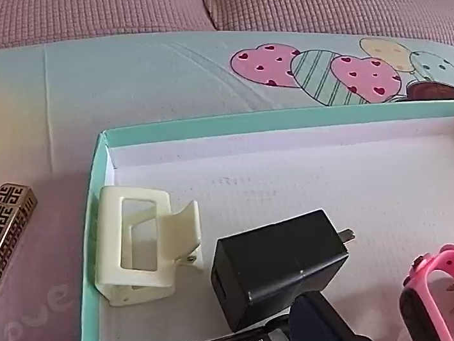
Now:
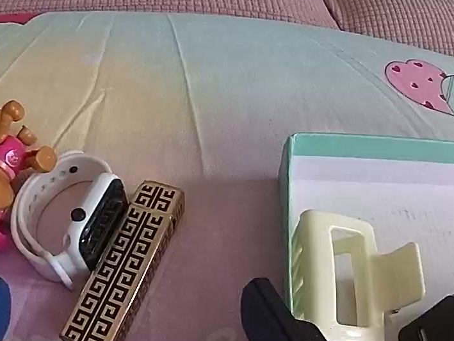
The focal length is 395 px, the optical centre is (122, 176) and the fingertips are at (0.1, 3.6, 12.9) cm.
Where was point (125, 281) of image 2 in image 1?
out of view
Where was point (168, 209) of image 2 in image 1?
[17, 202]
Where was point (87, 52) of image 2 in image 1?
out of view
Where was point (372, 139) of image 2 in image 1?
[185, 122]
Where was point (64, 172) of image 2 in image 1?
out of view
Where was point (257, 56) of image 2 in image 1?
[108, 70]
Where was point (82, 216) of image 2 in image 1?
out of view
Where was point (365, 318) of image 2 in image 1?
[152, 264]
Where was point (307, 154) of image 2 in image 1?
[119, 145]
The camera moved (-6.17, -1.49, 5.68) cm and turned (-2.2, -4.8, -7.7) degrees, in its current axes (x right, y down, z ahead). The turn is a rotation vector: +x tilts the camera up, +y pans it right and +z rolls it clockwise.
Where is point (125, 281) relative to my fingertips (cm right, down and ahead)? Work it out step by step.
In image 1: out of view, so can't triangulate
Estimated depth ≈ 14.8 cm
Right of the camera = (x − centre x) × depth / focal length = (125 − 122) × 14.8 / 395 = 0.1 cm
Down from the camera = (y − centre y) × depth / focal length = (281 − 176) × 14.8 / 395 = 3.9 cm
From the fingertips = (right, down, depth) − fingertips = (0.1, 3.9, 14.8) − (0.1, 3.6, 12.9) = (0.0, 0.3, 1.9) cm
Would the fingertips close on that exact spot? no
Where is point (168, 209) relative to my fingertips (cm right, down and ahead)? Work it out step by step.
In image 1: (17, 202)
Lens distortion: small
Corrected for the turn = (17, 202) rotated by (2.2, 4.8, 7.7) degrees = (50, 175)
Disparity in x = 50 − 168 = -118 px
Pixels from centre = 50 − 122 = -72 px
Depth = (focal length × move right − pixels from centre × move ahead) / disparity = (395 × (-6.17) − (-72) × 5.68) / (-118) = (-2437.15 − (-408.96)) / (-118) = -2028.19 / (-118) = 17.2 cm
Right of the camera = (x − centre x) × depth / focal length = (168 − 122) × 17.2 / 395 = 2.0 cm
Down from the camera = (y − centre y) × depth / focal length = (209 − 176) × 17.2 / 395 = 1.4 cm
From the fingertips = (right, down, depth) − fingertips = (2.0, 1.4, 17.2) − (0.1, 3.6, 12.9) = (1.9, -2.2, 4.3) cm
Would the fingertips close on that exact spot? no
